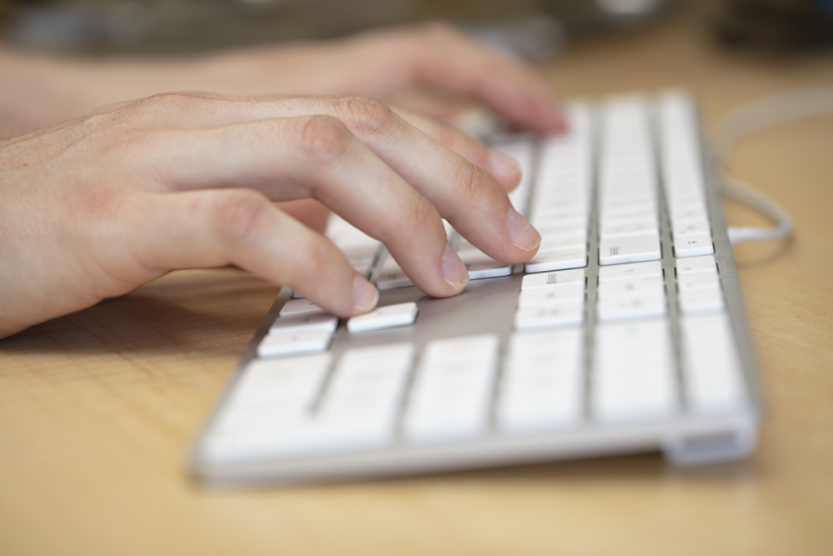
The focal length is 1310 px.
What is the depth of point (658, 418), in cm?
24.7
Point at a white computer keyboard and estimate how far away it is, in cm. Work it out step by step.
Position in the image: (520, 329)
Edges: (191, 467), (728, 242)
Size in pixels = √((728 - 191)² + (467 - 242)²) = 582 px
True size ≈ 12.5 cm
Depth = focal length · true size / size in pixels = 1310 · 12.5 / 582 = 28.1 cm
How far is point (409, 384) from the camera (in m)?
0.272
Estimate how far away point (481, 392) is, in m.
0.261
